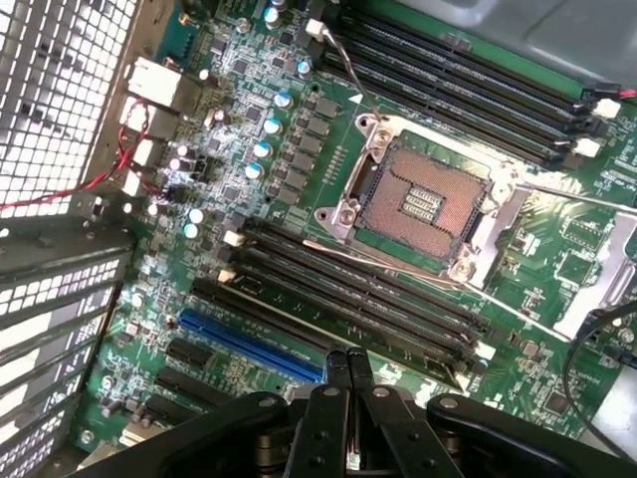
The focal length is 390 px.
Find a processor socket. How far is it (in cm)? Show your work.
Pixel: (423, 201)
Opposite edges: (373, 182), (473, 224)
Size in the image = sqrt((473 - 373)^2 + (224 - 182)^2) = 108 px
Actual size: about 5.9 cm
Distance = focal length * actual size / size in the image = 390 * 5.9 / 108 = 21.3 cm
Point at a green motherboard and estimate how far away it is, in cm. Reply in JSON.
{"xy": [551, 256], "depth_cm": 21.3}
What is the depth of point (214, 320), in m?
0.235
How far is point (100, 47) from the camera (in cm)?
16.8
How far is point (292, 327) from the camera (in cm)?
22.0
